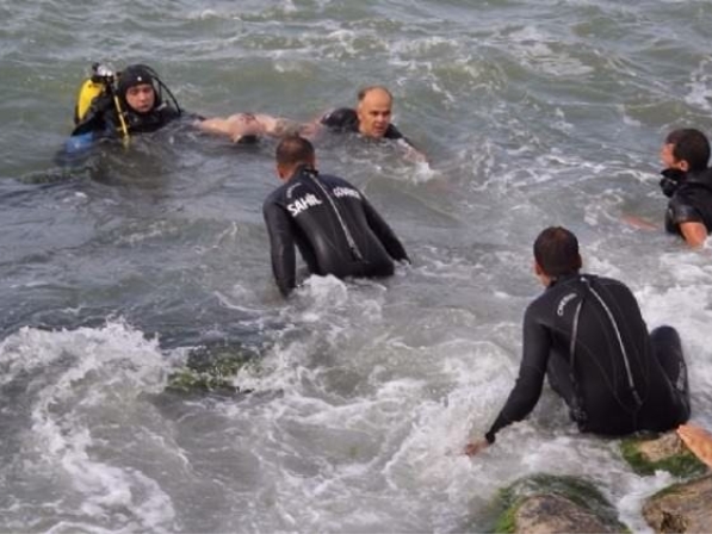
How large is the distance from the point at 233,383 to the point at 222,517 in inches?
58.6

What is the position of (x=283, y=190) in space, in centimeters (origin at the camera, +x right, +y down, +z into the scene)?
(-52, -55, 857)

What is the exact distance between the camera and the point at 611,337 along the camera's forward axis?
6405 mm

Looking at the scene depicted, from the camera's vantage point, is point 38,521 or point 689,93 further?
point 689,93

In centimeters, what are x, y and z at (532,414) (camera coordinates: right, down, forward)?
(102, 85, 691)

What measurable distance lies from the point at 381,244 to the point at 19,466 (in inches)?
130

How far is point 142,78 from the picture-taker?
460 inches

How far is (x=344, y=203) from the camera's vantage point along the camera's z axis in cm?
859

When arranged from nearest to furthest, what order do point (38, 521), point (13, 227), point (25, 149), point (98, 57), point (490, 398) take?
point (38, 521)
point (490, 398)
point (13, 227)
point (25, 149)
point (98, 57)

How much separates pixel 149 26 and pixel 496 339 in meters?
9.91

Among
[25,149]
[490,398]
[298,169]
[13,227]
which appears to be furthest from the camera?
[25,149]

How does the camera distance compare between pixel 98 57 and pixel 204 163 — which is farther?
pixel 98 57

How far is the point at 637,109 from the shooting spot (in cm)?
1385

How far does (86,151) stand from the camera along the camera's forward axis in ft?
38.8

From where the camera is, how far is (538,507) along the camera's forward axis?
5.66m

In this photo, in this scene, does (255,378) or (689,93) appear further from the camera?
(689,93)

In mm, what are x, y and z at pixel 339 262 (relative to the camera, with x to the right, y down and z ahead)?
(-120, -30, 8554)

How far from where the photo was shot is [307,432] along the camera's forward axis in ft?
22.7

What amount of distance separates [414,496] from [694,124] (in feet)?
27.6

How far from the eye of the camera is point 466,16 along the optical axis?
57.0ft

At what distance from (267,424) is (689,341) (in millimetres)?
2896

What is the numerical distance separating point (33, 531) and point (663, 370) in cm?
354

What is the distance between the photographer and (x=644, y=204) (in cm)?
1113
